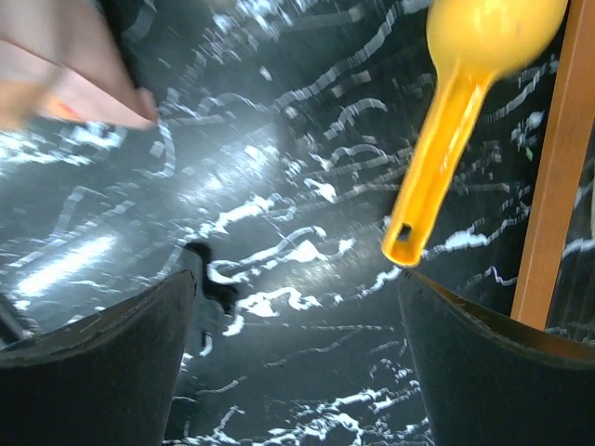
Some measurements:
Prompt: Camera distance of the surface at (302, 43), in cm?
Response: ~21.1 cm

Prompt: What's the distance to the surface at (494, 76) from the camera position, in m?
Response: ~0.184 m

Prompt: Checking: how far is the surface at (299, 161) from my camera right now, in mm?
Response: ~238 mm

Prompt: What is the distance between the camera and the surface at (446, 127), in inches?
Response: ~7.9 in

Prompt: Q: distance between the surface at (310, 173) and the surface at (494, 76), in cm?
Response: ~11.6 cm

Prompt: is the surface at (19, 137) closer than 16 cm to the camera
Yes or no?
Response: No

